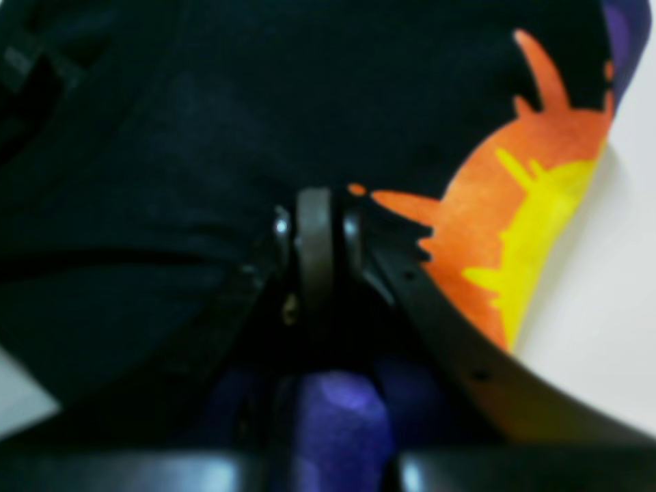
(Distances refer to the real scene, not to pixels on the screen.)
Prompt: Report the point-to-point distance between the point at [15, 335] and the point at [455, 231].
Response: Around 0.157 m

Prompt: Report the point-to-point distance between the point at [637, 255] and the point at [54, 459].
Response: Around 0.155 m

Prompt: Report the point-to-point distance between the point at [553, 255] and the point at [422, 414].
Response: Around 0.088 m

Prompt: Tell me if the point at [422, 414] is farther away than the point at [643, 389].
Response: No

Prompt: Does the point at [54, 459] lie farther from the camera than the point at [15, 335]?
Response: No

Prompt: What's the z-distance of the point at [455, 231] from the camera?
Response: Around 0.123 m

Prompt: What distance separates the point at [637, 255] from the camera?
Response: Around 0.122 m

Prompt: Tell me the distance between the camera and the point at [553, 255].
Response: Around 0.125 m

